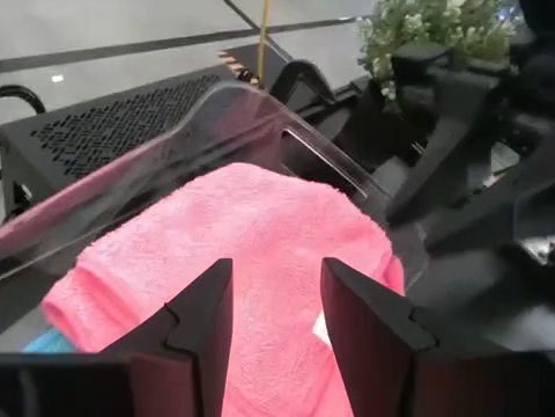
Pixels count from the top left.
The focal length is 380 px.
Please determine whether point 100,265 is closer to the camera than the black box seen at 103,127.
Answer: Yes
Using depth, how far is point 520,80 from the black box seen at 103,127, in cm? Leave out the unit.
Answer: 64.8
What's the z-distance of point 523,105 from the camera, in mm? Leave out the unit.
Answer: 192
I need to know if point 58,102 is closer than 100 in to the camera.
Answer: Yes
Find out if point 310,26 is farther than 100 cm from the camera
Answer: Yes
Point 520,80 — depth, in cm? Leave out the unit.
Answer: 18.8
